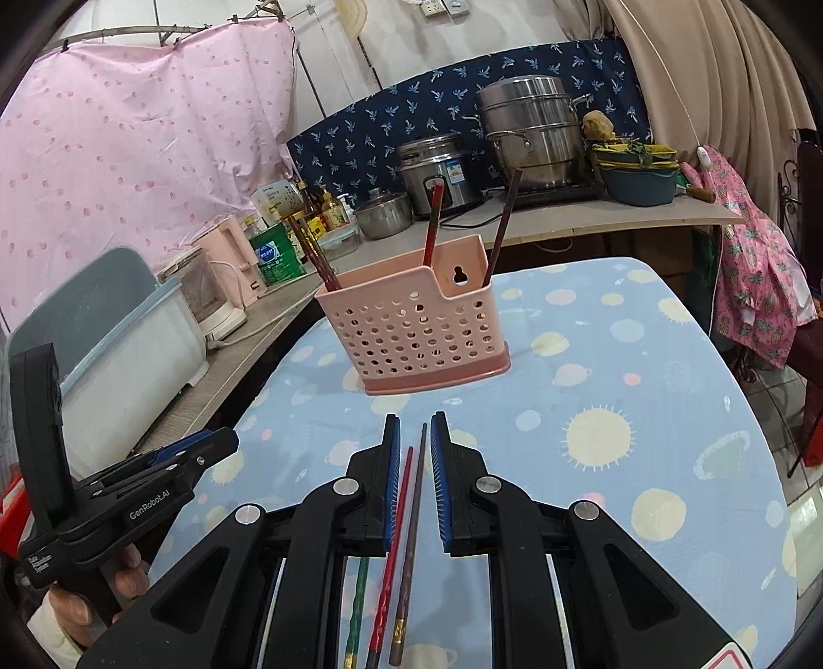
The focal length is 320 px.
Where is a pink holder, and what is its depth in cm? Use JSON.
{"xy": [412, 326], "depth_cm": 33.3}
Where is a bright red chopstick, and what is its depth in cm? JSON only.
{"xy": [381, 616], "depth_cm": 17.2}
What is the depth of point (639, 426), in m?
0.23
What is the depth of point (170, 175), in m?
0.63
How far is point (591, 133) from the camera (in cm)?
67.7
